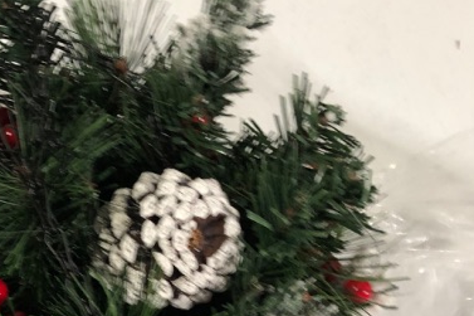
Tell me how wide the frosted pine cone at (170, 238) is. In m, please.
about 0.053 m
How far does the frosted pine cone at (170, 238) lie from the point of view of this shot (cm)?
about 36.9 cm
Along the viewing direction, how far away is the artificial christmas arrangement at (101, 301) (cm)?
about 39.7 cm
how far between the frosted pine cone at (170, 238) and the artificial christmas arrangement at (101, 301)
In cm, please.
about 4.4 cm
